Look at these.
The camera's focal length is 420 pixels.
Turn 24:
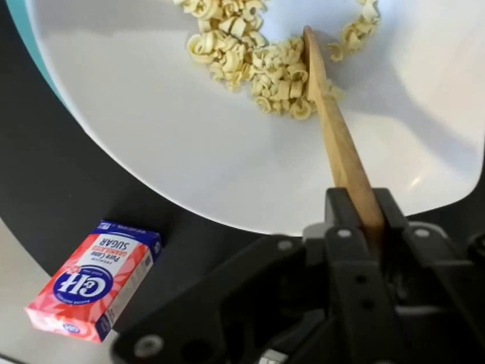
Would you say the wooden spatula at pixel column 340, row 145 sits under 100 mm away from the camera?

Nope

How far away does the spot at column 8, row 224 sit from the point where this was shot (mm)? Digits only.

779

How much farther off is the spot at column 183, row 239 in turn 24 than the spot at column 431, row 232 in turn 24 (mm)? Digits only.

523

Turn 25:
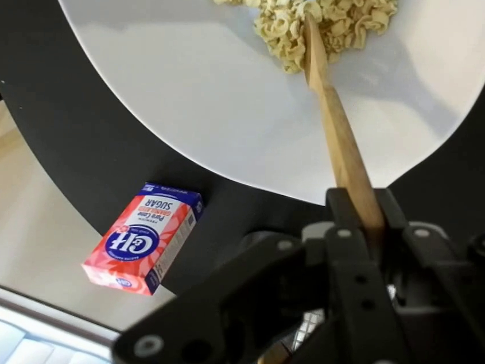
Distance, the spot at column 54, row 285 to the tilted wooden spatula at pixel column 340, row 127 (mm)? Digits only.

1038

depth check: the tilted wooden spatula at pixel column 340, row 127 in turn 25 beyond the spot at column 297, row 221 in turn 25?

Nope

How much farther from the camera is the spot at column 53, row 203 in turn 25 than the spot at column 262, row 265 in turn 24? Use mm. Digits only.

1108

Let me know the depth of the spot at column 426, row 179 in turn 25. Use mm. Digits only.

489

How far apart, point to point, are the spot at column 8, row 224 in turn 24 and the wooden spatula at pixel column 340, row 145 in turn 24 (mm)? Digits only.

746

